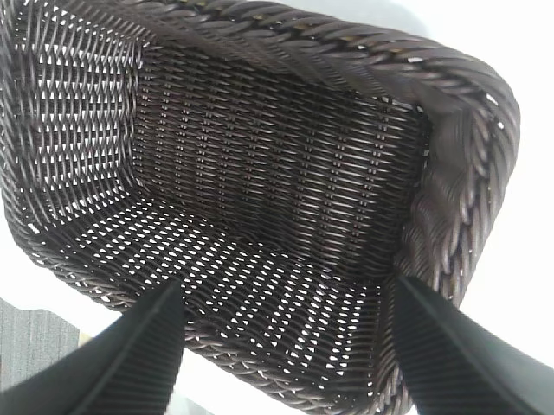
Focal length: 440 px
Judging from the image, how far is pixel [424, 343] from pixel [144, 275]?
a. 12 cm b. 46 cm c. 6 cm d. 23 cm
d
Estimate the true distance between pixel [383, 150] and pixel [526, 258].
a. 67 cm b. 11 cm c. 36 cm d. 20 cm
b
Am I right that pixel [144, 275] is closer to the camera than pixel [193, 12], or not?
a. No b. Yes
a
So how far away from us is pixel [406, 112] in this picture?
a. 28 cm b. 44 cm
a
Is pixel [424, 343] less than 8 cm out from the lens?
a. Yes b. No
b
Is pixel [78, 122] less than 50 cm from the camera?
a. Yes b. No
a
What is the distance between the camera and pixel [383, 150]?
a. 13 cm b. 29 cm c. 63 cm
b
How much is the distance from pixel [78, 122] to pixel [193, 12]?
a. 32 cm b. 16 cm
b
